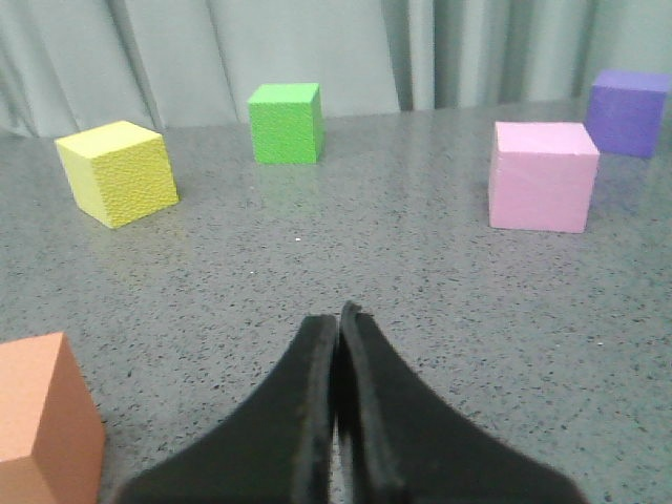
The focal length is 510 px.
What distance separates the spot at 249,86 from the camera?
It's roughly 60.9 cm from the lens.
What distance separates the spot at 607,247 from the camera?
It's roughly 34.7 cm from the lens.
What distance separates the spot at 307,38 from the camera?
It's roughly 58.3 cm from the lens.
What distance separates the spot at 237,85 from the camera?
It's roughly 60.8 cm from the lens.
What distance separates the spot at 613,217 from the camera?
It's roughly 38.1 cm from the lens.
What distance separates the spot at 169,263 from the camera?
It's roughly 35.9 cm from the lens.
